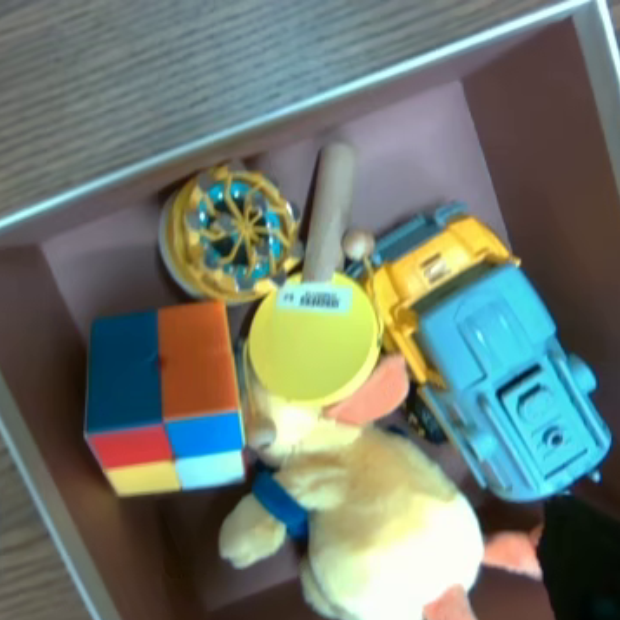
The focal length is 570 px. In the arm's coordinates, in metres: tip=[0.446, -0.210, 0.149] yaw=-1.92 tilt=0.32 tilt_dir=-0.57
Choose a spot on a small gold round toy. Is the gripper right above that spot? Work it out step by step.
Small gold round toy: at (228, 216)
Going straight down, the gripper lands at: (246, 363)
Error right in the image ≈ -0.006 m
Error up in the image ≈ 0.052 m
Image right, in the arm's axes = (cos(yaw), sin(yaw)) = (cos(-1.92), sin(-1.92)) = (-0.342, -0.940)
Image up, in the arm's axes = (-sin(yaw), cos(yaw)) = (0.940, -0.342)
Move = error right * image right + error up * image up = -0.006 * (-0.342, -0.940) + 0.052 * (0.940, -0.342) = (0.051, -0.012) m
New position = tip + move = (0.446, -0.210) + (0.051, -0.012) = (0.497, -0.222) m
Length of the move = sqrt(0.051^2 + (-0.012)^2) = 0.052 m
Lined up (within 0.02 m)? 0.052 >= 0.02, so no
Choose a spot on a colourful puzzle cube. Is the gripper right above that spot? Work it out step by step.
Colourful puzzle cube: at (162, 419)
Going straight down, the gripper lands at: (246, 363)
Error right in the image ≈ -0.027 m
Error up in the image ≈ -0.011 m
Image right, in the arm's axes = (cos(yaw), sin(yaw)) = (cos(-1.92), sin(-1.92)) = (-0.342, -0.940)
Image up, in the arm's axes = (-sin(yaw), cos(yaw)) = (0.940, -0.342)
Move = error right * image right + error up * image up = -0.027 * (-0.342, -0.940) + (-0.011) * (0.940, -0.342) = (-0.001, 0.029) m
New position = tip + move = (0.446, -0.210) + (-0.001, 0.029) = (0.445, -0.181) m
Length of the move = sqrt((-0.001)^2 + 0.029^2) = 0.029 m
Lined up (within 0.02 m)? 0.029 >= 0.02, so no
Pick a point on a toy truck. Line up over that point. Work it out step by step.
Toy truck: at (499, 402)
Going straight down, the gripper lands at: (246, 363)
Error right in the image ≈ 0.081 m
Error up in the image ≈ -0.007 m
Image right, in the arm's axes = (cos(yaw), sin(yaw)) = (cos(-1.92), sin(-1.92)) = (-0.342, -0.940)
Image up, in the arm's axes = (-sin(yaw), cos(yaw)) = (0.940, -0.342)
Move = error right * image right + error up * image up = 0.081 * (-0.342, -0.940) + (-0.007) * (0.940, -0.342) = (-0.034, -0.074) m
New position = tip + move = (0.446, -0.210) + (-0.034, -0.074) = (0.412, -0.284) m
Length of the move = sqrt((-0.034)^2 + (-0.074)^2) = 0.081 m
Lined up to begin with (within 0.02 m)? 0.081 >= 0.02, so no
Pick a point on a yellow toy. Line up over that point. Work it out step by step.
Yellow toy: at (398, 553)
Going straight down, the gripper lands at: (246, 363)
Error right in the image ≈ 0.050 m
Error up in the image ≈ -0.058 m
Image right, in the arm's axes = (cos(yaw), sin(yaw)) = (cos(-1.92), sin(-1.92)) = (-0.342, -0.940)
Image up, in the arm's axes = (-sin(yaw), cos(yaw)) = (0.940, -0.342)
Move = error right * image right + error up * image up = 0.050 * (-0.342, -0.940) + (-0.058) * (0.940, -0.342) = (-0.072, -0.027) m
New position = tip + move = (0.446, -0.210) + (-0.072, -0.027) = (0.374, -0.237) m
Length of the move = sqrt((-0.072)^2 + (-0.027)^2) = 0.077 m
Lined up to begin with (within 0.02 m)? 0.077 >= 0.02, so no
